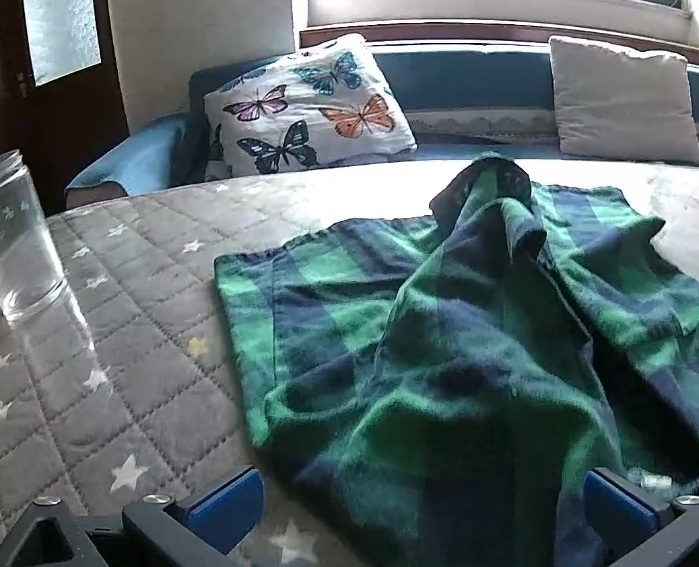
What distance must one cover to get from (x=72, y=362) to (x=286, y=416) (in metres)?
0.206

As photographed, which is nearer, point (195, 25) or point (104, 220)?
point (104, 220)

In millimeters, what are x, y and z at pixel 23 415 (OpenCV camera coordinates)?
(-235, 82, 292)

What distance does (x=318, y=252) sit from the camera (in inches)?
16.09

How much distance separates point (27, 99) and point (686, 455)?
9.510ft

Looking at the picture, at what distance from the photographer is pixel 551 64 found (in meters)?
1.669

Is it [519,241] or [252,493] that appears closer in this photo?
[252,493]

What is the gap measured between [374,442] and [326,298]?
0.158 meters

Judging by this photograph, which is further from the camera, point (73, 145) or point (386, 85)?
point (73, 145)

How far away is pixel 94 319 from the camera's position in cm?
38.2

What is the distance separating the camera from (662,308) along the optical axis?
25.9cm

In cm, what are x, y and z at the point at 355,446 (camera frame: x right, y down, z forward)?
(0.2, 7.2, 21.5)

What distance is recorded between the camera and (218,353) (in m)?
0.323

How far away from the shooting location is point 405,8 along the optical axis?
7.383 ft

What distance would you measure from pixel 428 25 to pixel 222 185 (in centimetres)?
180.1

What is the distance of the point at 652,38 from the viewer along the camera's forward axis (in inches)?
85.01

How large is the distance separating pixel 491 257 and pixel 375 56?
1.632 m

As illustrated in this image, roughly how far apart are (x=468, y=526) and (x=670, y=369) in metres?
0.136

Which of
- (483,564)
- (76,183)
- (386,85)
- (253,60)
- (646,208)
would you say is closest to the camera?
(483,564)

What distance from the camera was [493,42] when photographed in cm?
189.8

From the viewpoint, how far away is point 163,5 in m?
1.741

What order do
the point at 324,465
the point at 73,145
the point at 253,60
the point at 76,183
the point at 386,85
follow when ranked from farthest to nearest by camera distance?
the point at 73,145, the point at 253,60, the point at 386,85, the point at 76,183, the point at 324,465

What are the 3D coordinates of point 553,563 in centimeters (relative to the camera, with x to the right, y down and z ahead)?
(6.8, 9.5, 14.2)
